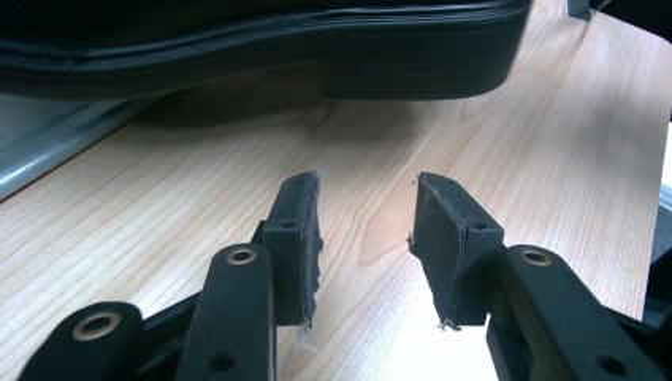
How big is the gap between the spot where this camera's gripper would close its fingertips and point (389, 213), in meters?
0.07

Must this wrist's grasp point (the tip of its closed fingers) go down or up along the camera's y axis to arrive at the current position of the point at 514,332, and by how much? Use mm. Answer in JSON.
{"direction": "down", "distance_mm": 22}

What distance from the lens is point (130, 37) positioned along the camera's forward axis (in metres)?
0.14

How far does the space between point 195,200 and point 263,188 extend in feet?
0.11

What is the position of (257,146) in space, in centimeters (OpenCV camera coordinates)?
(-4.4, -2.4, 19.5)

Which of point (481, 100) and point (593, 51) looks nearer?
point (481, 100)

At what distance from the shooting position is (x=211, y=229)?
0.17 metres

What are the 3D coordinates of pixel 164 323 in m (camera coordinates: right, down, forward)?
(-0.033, 0.026, 0.066)

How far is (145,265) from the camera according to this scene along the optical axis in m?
0.15

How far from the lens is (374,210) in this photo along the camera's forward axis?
0.18 metres

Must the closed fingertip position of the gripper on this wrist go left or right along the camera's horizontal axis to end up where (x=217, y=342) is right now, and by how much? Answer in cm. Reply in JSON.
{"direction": "left", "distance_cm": 2.8}

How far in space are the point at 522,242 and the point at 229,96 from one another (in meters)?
0.19

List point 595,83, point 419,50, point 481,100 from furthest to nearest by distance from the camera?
point 595,83 → point 481,100 → point 419,50

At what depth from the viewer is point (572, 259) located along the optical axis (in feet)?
0.59

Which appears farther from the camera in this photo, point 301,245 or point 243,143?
point 243,143

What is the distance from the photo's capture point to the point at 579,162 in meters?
0.22

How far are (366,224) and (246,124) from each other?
9.3 cm

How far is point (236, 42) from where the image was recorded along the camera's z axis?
0.430 feet

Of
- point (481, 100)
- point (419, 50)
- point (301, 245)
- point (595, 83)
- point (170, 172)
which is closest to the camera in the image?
point (301, 245)

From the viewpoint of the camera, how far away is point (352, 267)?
162 mm

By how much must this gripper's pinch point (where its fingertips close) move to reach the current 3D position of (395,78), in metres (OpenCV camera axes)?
(0.014, -0.053, 0.029)

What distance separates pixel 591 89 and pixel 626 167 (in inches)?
2.99

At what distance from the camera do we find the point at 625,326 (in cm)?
6.4

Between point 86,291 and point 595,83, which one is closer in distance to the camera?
point 86,291

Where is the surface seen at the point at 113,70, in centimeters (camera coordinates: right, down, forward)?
(-8.7, -4.7, 13.5)

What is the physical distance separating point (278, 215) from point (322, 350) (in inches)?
3.32
